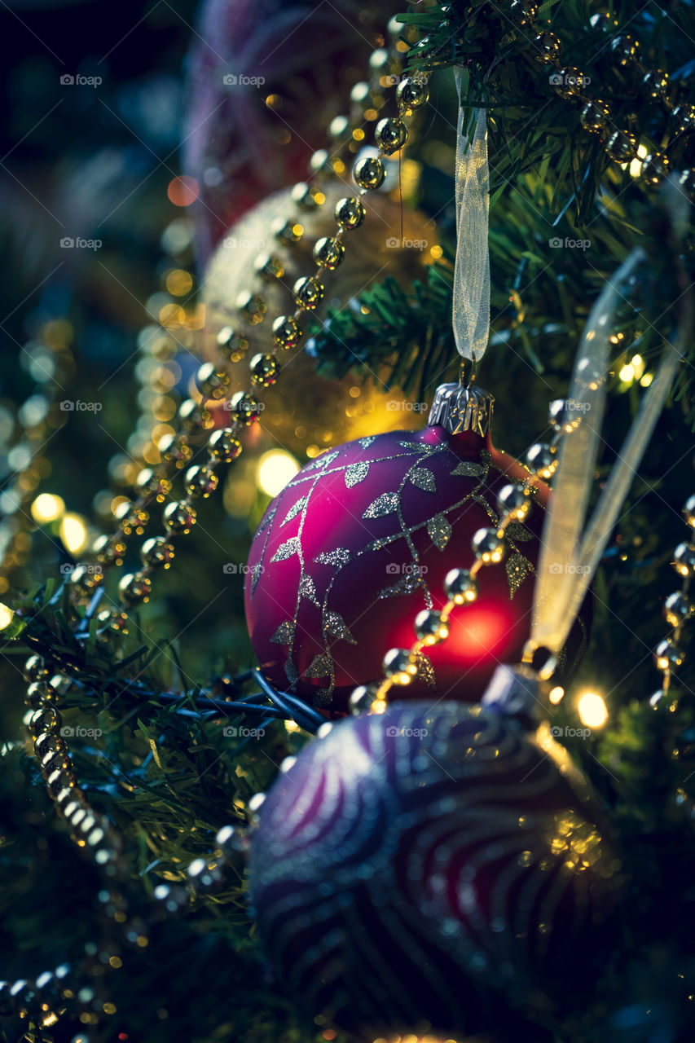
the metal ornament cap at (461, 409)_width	1.5 cm
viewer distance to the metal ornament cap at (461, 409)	30.1 cm
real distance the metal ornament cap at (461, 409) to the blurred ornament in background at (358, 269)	14.7 cm
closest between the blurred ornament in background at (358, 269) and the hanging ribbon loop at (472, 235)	the hanging ribbon loop
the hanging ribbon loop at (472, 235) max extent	6.9 cm
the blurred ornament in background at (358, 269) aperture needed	7.7 cm
